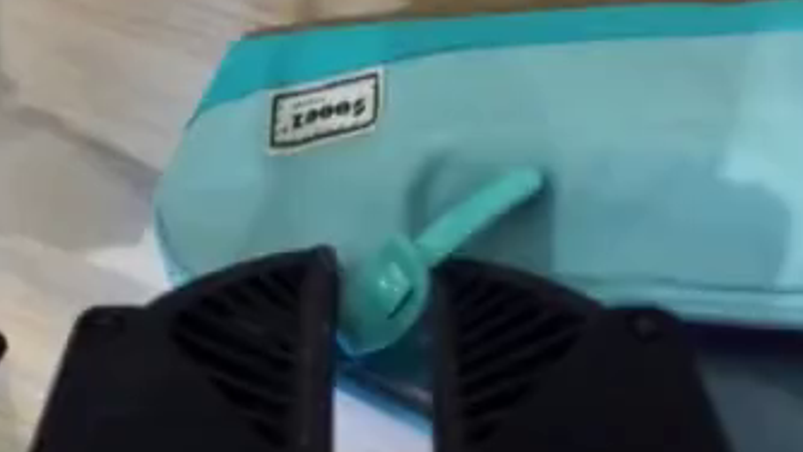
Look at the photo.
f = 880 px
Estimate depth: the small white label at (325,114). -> 233 millimeters.
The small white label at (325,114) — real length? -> My estimate is 32 millimeters.
